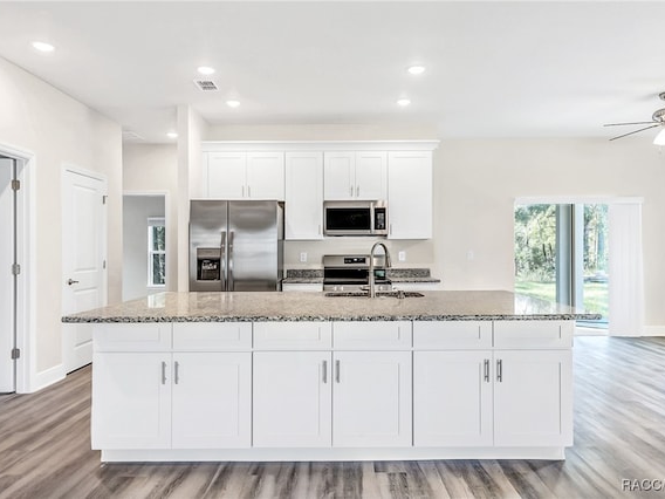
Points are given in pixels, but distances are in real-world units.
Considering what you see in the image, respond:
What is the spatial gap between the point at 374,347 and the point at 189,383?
1.04 m

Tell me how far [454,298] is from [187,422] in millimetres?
1847

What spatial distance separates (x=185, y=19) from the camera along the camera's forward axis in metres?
2.83

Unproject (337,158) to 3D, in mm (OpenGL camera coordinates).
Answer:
(62, 1051, -5051)

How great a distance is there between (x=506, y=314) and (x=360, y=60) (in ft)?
7.40

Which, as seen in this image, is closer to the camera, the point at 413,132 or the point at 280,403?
the point at 280,403

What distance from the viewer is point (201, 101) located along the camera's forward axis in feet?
14.5

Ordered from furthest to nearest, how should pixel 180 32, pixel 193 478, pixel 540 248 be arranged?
pixel 540 248 > pixel 180 32 > pixel 193 478

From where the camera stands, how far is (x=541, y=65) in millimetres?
3513

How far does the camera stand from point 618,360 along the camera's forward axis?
186 inches

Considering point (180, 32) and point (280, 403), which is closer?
point (280, 403)

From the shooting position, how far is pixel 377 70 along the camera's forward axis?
3634mm

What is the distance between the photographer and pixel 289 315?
2313mm

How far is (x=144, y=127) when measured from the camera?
5.28 m

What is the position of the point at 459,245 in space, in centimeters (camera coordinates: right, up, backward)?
(172, 6, -590)

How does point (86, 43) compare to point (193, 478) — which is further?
point (86, 43)

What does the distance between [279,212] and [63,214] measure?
2.07 m

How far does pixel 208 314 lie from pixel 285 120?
10.8 feet

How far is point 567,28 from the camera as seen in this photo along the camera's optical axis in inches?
115

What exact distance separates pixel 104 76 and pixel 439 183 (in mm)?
4076

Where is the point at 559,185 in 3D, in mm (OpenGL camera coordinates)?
(3071, 864, -5901)

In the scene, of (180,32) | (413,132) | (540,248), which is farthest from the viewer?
(540,248)

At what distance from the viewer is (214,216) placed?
178 inches
